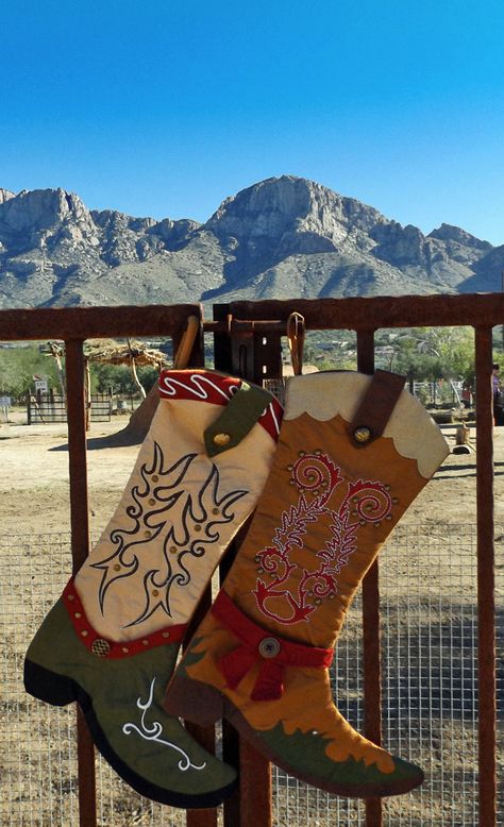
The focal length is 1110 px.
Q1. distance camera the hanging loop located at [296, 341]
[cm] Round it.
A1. 123 cm.

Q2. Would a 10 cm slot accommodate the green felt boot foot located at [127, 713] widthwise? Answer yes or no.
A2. No.

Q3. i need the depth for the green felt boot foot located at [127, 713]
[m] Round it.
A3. 1.20 m.

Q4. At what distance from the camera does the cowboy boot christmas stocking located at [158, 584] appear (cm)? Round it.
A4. 121 cm.

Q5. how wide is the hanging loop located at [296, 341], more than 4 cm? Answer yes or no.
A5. No.

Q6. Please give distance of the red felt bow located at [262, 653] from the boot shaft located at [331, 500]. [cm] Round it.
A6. 18 cm.

